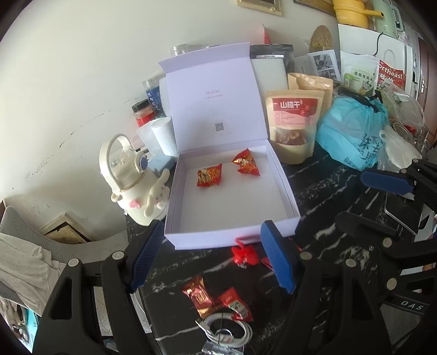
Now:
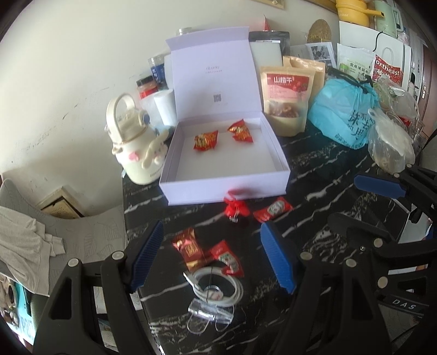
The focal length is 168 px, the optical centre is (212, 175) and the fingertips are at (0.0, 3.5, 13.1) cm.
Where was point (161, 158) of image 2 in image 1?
[164, 202]
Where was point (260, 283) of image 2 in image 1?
[268, 324]
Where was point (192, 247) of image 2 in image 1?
[202, 296]
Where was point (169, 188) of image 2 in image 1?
[174, 237]
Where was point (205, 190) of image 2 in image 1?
[212, 239]
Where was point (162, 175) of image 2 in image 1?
[166, 223]
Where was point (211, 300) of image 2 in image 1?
[222, 343]
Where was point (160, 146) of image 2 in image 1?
[162, 190]
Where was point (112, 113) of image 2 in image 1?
[106, 160]
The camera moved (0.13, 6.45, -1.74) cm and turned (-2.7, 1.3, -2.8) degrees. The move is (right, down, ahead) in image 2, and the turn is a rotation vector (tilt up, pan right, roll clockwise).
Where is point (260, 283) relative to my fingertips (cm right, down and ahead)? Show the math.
In image 1: (268, 324)
Lens distortion: too large to triangulate
Depth by eye: about 19.1 cm
Right of the camera: about 6.5 cm
Down from the camera: about 15.0 cm
Offset = (right, down, depth) - fingertips = (6.5, 15.0, 19.1) - (0.0, 3.5, 13.1) = (6.5, 11.5, 6.0) cm
Between the fingers? no
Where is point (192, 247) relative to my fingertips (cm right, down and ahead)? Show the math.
In image 1: (202, 296)
Lens distortion: too large to triangulate
Depth by eye: about 23.3 cm
Right of the camera: about -3.1 cm
Down from the camera: about 10.8 cm
Offset = (right, down, depth) - fingertips = (-3.1, 10.8, 23.3) - (0.0, 3.5, 13.1) = (-3.1, 7.3, 10.2) cm
Between the fingers? no
